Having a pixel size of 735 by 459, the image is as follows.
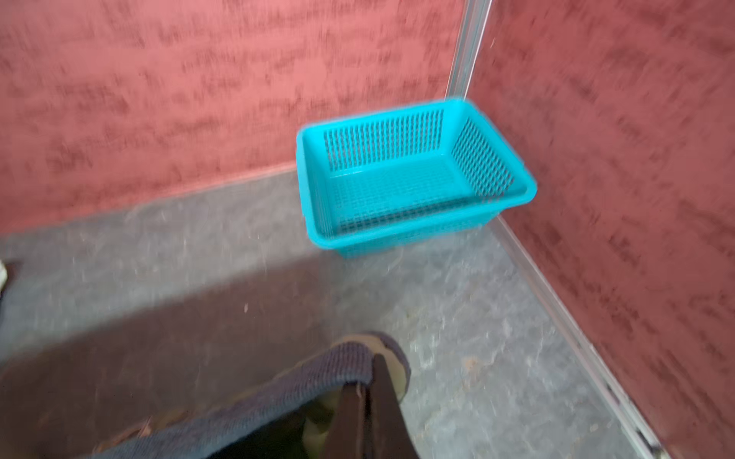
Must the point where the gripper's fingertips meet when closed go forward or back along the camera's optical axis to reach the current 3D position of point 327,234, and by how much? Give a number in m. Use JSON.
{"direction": "forward", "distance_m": 0.327}

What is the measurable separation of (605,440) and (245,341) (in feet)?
1.565

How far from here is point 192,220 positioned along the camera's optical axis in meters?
0.511

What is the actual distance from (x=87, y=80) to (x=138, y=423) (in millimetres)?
467

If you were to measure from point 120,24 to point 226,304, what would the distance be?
0.401 meters

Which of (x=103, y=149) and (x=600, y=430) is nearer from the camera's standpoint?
(x=600, y=430)

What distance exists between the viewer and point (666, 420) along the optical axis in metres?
0.327

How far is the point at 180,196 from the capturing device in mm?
548

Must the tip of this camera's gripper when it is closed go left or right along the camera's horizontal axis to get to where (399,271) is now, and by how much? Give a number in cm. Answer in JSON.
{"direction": "right", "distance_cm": 6.3}

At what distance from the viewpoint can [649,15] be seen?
25.5cm

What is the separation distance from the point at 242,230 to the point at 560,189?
54.9 centimetres

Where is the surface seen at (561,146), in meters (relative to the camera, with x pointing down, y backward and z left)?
(-0.107, -0.382, -0.293)

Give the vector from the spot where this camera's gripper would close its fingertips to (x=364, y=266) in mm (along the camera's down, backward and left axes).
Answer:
(18, -350, -3)

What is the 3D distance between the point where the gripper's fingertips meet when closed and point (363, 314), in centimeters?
31.6

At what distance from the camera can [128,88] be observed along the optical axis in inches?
16.22

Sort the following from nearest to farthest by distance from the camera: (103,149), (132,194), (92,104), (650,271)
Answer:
(650,271), (92,104), (103,149), (132,194)

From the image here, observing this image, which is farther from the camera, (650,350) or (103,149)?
(103,149)

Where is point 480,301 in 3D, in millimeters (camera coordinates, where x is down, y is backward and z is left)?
(115, -405, -184)

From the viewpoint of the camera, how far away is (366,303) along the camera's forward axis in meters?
0.409

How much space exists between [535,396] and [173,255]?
60.5 cm

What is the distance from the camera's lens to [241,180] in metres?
0.567

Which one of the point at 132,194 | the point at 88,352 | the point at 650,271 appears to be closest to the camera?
the point at 650,271

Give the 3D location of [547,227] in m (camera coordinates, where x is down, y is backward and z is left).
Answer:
(0.006, -0.439, -0.314)

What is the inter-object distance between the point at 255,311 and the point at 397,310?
223 mm

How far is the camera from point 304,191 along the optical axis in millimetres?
404

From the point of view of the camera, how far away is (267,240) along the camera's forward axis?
481mm

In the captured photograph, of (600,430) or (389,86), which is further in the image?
(389,86)
